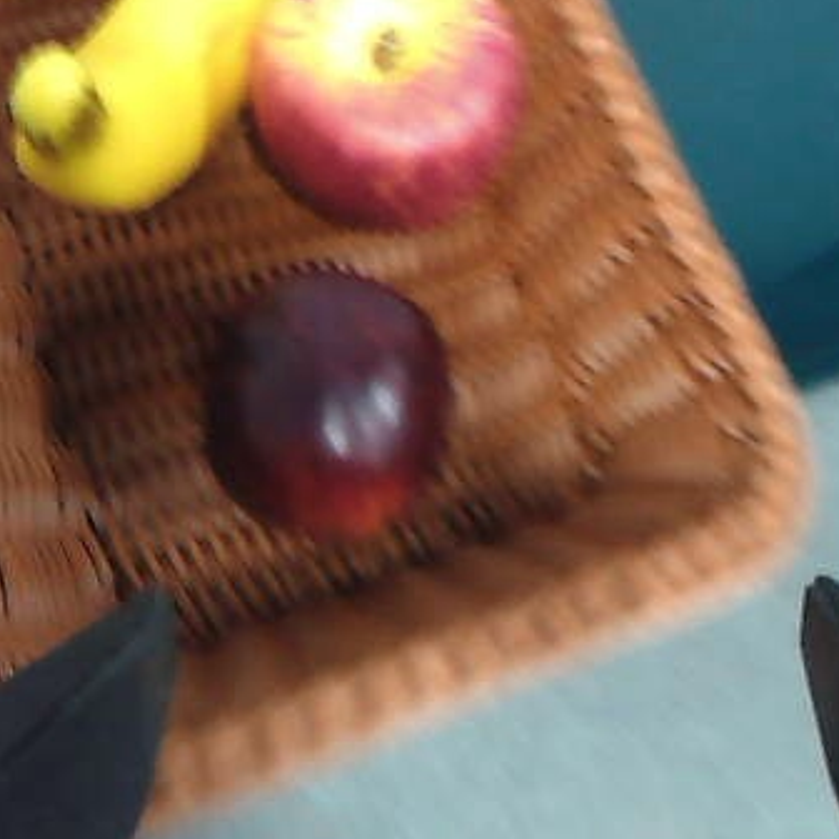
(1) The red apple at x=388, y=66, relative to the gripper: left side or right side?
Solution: left
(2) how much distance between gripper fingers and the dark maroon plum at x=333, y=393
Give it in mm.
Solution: 125
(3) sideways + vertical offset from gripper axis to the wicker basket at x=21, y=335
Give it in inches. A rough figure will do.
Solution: 5 left and 1 down
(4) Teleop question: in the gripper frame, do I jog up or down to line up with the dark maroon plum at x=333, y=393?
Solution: down
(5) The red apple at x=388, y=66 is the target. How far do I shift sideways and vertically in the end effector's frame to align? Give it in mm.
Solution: 26 left and 38 up
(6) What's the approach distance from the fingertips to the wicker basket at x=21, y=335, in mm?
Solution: 164
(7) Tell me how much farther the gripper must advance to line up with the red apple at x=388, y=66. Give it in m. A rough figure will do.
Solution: 0.18
